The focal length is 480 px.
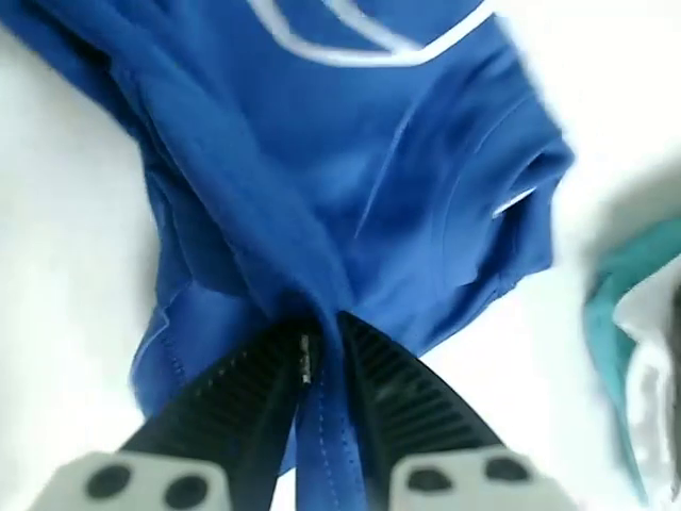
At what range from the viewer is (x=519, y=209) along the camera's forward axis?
7.23 inches

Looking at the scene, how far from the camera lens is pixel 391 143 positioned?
0.547 ft

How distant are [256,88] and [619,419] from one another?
0.249 meters

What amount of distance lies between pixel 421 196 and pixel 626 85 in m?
0.119

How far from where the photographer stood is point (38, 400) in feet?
0.565

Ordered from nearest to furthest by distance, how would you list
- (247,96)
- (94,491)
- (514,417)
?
(94,491) < (247,96) < (514,417)

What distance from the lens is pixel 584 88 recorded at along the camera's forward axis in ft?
0.680

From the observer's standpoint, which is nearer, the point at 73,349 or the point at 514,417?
the point at 73,349

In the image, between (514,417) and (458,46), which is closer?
(458,46)

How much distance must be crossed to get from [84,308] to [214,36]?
0.333 feet

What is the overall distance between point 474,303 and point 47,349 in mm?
156

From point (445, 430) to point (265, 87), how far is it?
115 mm

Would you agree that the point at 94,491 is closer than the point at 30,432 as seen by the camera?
Yes

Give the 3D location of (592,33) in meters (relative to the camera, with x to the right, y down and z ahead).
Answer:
(0.108, -0.090, 0.203)

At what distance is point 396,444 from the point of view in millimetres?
85

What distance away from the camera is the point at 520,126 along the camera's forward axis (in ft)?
0.571

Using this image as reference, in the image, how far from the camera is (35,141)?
154mm

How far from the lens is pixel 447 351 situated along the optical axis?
217 millimetres

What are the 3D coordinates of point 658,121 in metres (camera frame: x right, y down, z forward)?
(0.149, -0.058, 0.222)

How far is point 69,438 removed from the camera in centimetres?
17.8

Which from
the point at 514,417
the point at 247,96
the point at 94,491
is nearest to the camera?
the point at 94,491

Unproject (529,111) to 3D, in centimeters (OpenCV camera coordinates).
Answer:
(7.0, -4.9, 17.5)

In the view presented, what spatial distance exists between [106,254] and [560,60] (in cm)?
19.3
